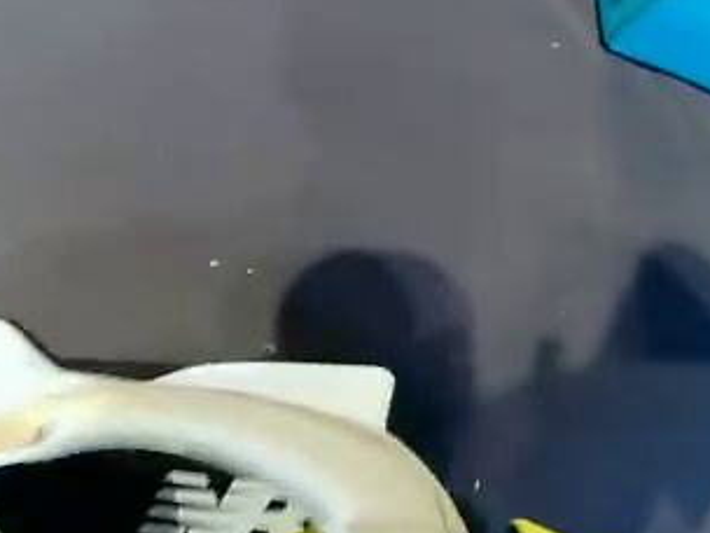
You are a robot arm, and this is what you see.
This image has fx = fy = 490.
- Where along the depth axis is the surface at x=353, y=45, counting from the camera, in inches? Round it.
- 7 in
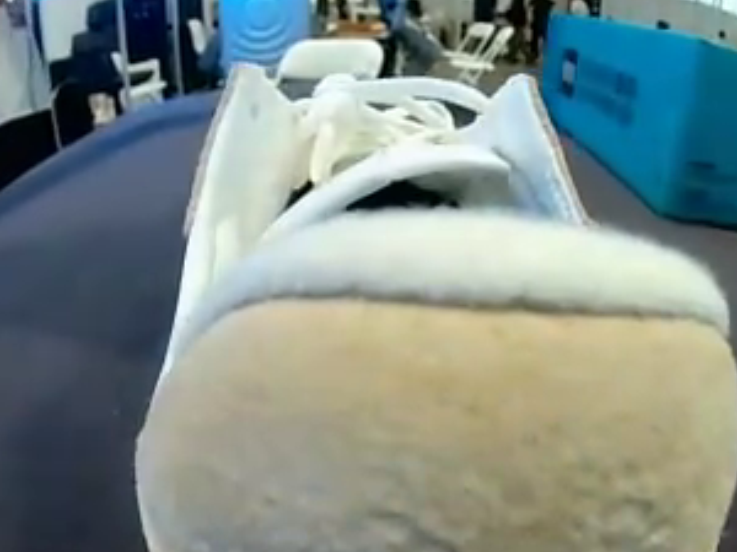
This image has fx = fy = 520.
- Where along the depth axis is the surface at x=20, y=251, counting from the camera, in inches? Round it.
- 13 in
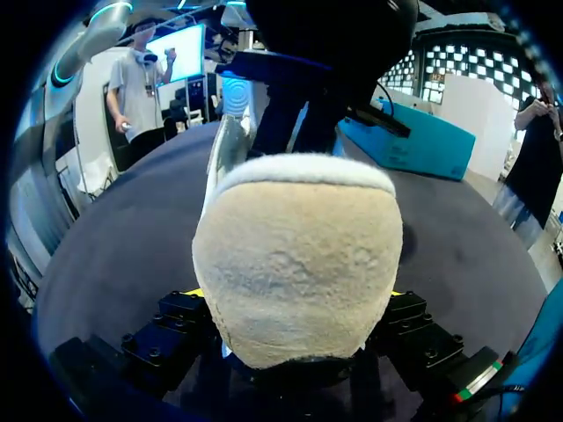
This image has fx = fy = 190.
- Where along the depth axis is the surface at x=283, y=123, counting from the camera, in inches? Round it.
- 4 in
